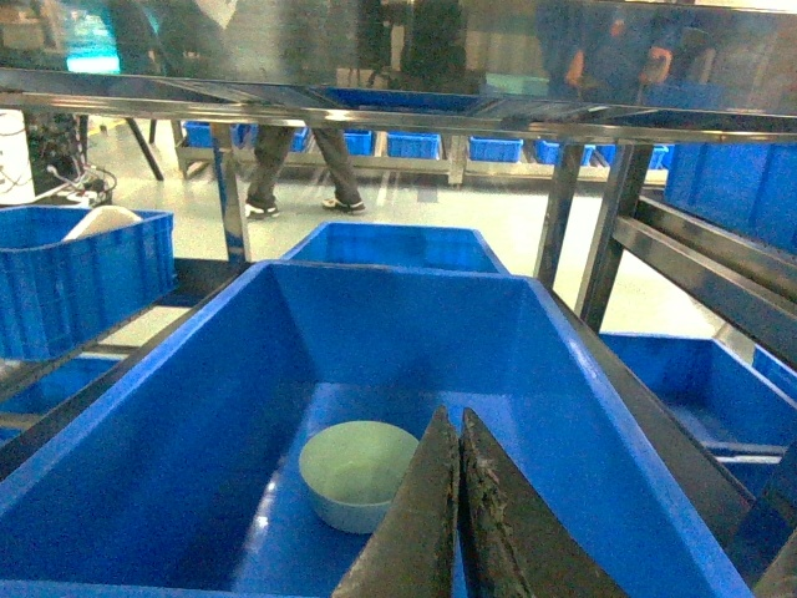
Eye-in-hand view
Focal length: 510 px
- If the end effector wanted to touch the small pale mint-green bowl, how should it shift along each of its own axes?
A. 65 mm right / 326 mm up / 297 mm forward B. 65 mm right / 326 mm down / 297 mm forward C. 65 mm left / 326 mm down / 297 mm forward D. 65 mm left / 326 mm up / 297 mm forward
- C
